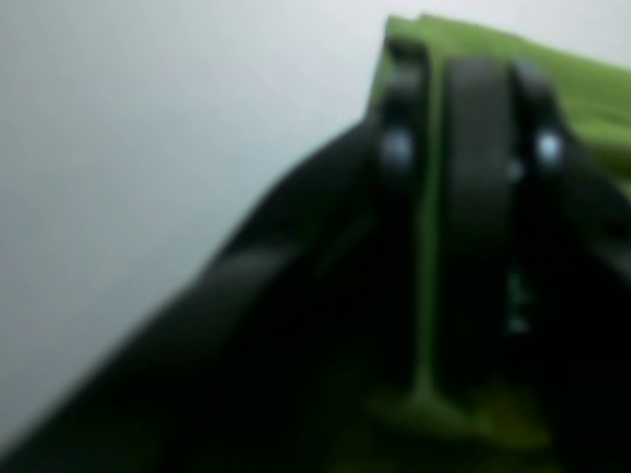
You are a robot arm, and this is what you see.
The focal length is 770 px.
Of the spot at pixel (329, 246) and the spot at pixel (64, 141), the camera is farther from the spot at pixel (64, 141).
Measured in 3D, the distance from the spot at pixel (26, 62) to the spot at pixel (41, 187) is 25 mm.
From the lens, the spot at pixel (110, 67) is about 149 mm away.
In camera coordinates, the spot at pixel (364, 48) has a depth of 143 mm.
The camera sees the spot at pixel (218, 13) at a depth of 148 mm.
